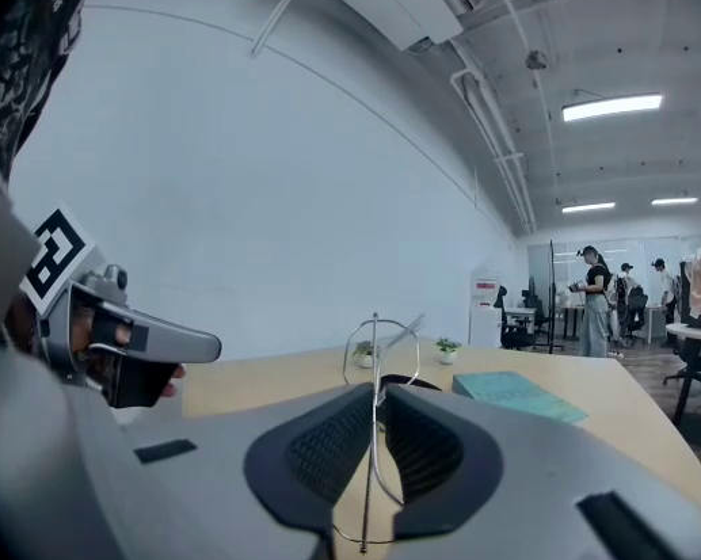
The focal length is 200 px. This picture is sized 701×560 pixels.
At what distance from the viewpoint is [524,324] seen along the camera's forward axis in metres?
2.38

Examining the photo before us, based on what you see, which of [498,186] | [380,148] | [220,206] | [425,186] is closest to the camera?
[220,206]

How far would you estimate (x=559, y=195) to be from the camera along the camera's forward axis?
293.6 centimetres

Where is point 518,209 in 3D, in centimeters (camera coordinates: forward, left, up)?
(316.5, -333.7, 144.3)

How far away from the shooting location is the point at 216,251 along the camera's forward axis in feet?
2.08

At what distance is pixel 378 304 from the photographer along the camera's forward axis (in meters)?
1.09

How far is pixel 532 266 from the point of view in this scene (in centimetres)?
360.9

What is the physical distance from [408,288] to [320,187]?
79.1 centimetres

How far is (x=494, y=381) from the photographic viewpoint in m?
0.37

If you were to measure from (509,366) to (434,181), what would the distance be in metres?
1.60

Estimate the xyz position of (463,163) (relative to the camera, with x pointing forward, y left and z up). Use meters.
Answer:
(2.139, -1.393, 1.499)

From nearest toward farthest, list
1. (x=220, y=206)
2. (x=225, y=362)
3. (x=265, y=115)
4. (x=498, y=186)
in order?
1. (x=225, y=362)
2. (x=220, y=206)
3. (x=265, y=115)
4. (x=498, y=186)

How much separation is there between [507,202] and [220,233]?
5.27 meters

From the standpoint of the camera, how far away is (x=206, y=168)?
0.60m

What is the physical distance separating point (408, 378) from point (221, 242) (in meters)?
0.70

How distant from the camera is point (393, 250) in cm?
119.1

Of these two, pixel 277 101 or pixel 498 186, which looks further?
pixel 498 186

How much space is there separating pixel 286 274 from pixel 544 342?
4.57 m

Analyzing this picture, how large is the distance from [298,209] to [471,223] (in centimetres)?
209.8

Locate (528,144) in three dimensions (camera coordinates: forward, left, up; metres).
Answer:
(2.487, -3.177, 2.538)

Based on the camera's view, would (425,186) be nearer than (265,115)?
No

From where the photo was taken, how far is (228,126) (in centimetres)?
63.4

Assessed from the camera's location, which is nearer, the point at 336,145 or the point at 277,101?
the point at 277,101
